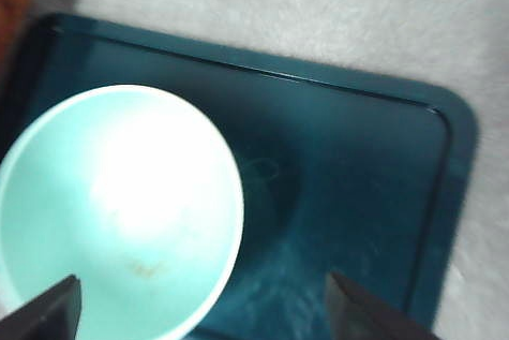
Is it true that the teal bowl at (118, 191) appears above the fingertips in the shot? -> Yes.
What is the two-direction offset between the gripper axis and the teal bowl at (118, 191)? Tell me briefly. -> The gripper should go 48 millimetres left and 37 millimetres down.
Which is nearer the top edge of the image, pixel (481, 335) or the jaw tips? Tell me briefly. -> The jaw tips are closer to the top edge than pixel (481, 335).
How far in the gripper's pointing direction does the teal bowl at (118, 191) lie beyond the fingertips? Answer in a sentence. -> Along the tool axis, the teal bowl at (118, 191) sits beyond the tool tip by 148 millimetres.
